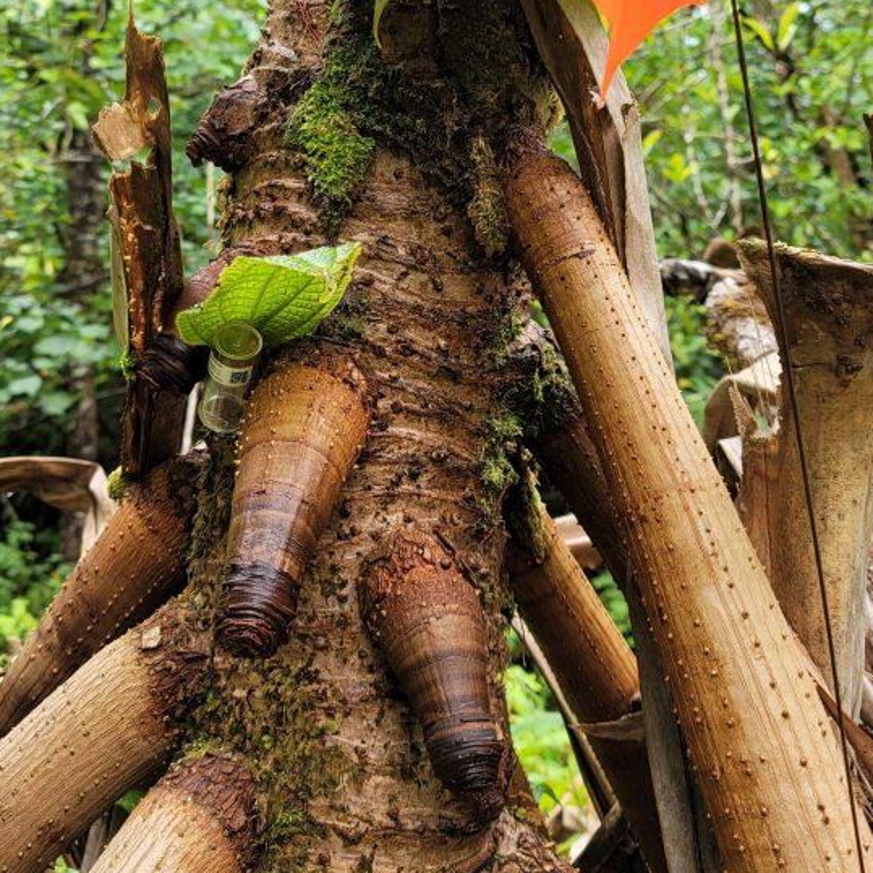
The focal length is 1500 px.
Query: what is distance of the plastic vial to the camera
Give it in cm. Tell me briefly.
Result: About 98.8 cm from the camera.
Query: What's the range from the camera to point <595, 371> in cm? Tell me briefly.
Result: Depth: 96.1 cm.
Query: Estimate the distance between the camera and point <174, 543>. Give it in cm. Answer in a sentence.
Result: I'd estimate 104.8 cm.
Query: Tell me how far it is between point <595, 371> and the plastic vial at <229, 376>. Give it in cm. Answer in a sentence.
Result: I get 24.0 cm.
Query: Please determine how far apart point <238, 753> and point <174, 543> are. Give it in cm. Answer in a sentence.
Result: I'd say 17.3 cm.
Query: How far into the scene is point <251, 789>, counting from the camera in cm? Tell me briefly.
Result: 91.5 cm from the camera.
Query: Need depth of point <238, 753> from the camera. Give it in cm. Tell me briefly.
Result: Somewhere near 92.9 cm.
